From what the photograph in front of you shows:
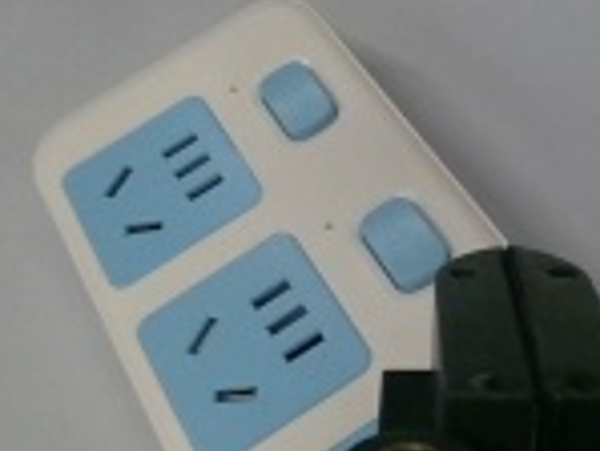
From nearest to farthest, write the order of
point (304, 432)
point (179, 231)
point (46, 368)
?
point (304, 432) → point (179, 231) → point (46, 368)

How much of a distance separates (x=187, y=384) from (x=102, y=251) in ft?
0.116

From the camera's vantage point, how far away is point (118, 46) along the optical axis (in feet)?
0.806

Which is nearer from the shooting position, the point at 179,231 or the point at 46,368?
the point at 179,231

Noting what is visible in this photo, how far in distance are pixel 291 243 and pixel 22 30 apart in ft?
0.445

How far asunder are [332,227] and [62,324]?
76mm

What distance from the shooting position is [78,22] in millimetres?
255

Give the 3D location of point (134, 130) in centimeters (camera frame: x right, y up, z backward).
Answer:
(-3.4, 2.0, -19.1)

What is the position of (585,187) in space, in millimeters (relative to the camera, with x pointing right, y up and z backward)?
(62, 8, -184)

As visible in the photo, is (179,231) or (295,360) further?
(179,231)

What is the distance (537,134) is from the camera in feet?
0.636

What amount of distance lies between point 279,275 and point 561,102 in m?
0.081

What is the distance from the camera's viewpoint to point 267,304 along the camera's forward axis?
0.161 m

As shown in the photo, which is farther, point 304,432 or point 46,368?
point 46,368

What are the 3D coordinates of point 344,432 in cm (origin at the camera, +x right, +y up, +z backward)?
(0.8, -3.4, -14.4)

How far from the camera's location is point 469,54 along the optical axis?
210 mm

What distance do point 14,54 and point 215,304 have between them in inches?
5.04

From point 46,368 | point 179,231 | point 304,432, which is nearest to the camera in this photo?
point 304,432

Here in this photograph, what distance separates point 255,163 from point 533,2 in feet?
0.282

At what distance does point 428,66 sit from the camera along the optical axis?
21.2cm

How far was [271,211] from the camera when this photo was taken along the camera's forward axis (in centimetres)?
17.0

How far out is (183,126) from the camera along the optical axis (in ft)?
0.615

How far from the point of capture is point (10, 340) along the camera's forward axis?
0.209 metres
